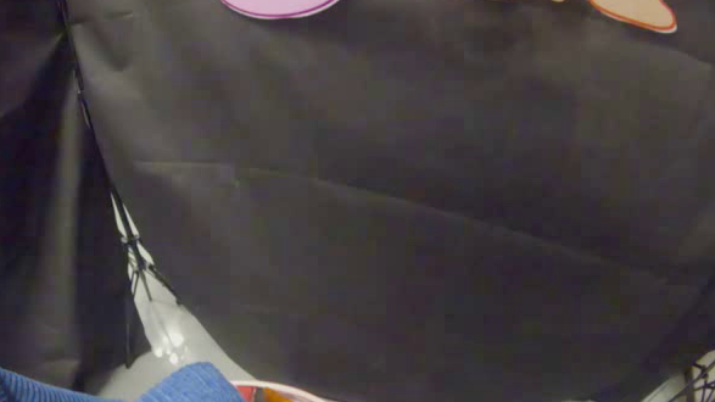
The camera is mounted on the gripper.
The depth of point (294, 206) is 0.615 meters.
From the viewpoint of this photo, point (174, 0) is 0.531 meters away.
The range from the camera to point (300, 184) is 0.598 meters.
